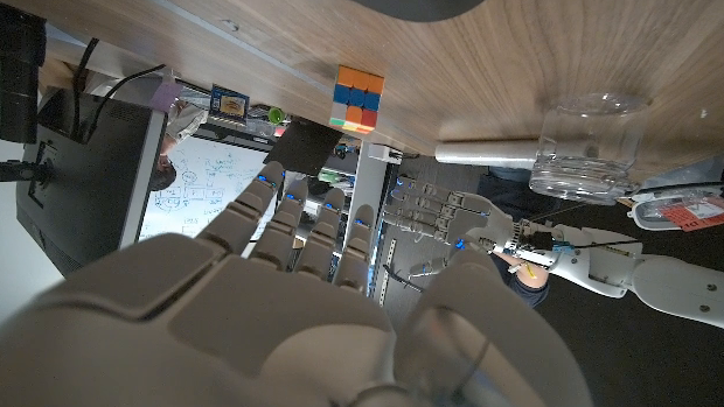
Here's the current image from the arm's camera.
Query: Guess how far pixel 127,196 is from the lens. Use cm.
Result: 45
Query: Which is nearer to us in this shot, pixel 612,320 or pixel 627,244?
Result: pixel 627,244
Query: Pixel 627,244 is how far from pixel 318,183 in cm?
Result: 221
